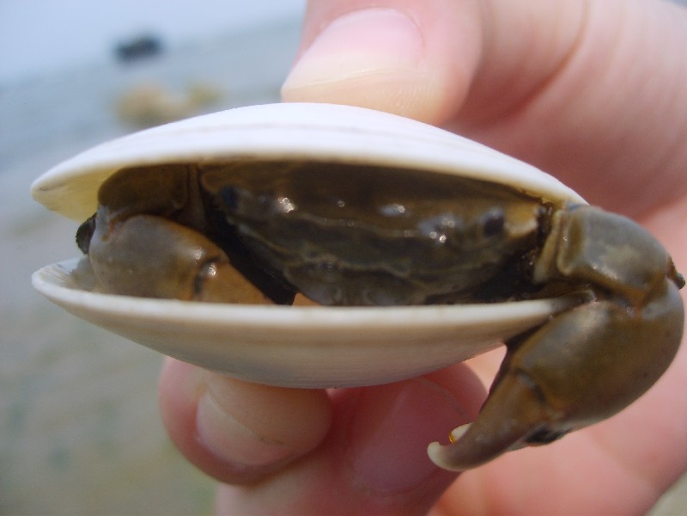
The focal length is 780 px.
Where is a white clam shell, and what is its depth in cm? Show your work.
Location: (294, 328)
Endpoints: (36, 199), (568, 302)
Size in pixels = sqrt((568 - 36)^2 + (302 - 199)^2) = 542 px
Actual size: about 5.1 cm
Depth = focal length * actual size / size in pixels = 780 * 5.1 / 542 = 7.3 cm
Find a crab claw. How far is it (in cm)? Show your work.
Location: (568, 376)
Endpoints: (434, 462), (680, 305)
Size in pixels = sqrt((680 - 434)^2 + (462 - 305)^2) = 292 px
Actual size: about 2.8 cm
Depth = focal length * actual size / size in pixels = 780 * 2.8 / 292 = 7.5 cm
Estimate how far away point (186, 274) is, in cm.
7.7
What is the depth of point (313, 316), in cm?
6.7
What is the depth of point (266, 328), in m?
0.068
